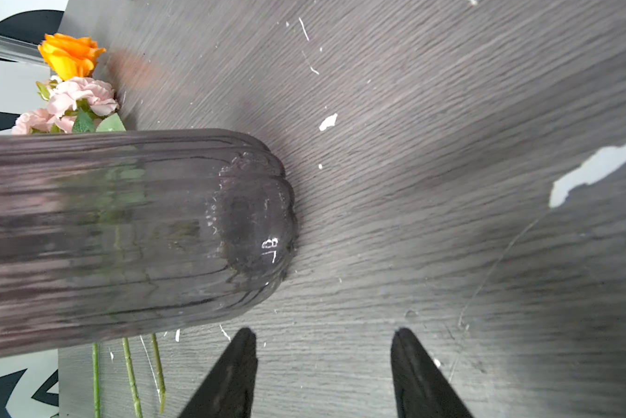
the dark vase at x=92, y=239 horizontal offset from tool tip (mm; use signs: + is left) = 92
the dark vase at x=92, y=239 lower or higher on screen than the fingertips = higher
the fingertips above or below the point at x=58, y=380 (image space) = above
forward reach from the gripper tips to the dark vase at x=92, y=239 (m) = 0.04
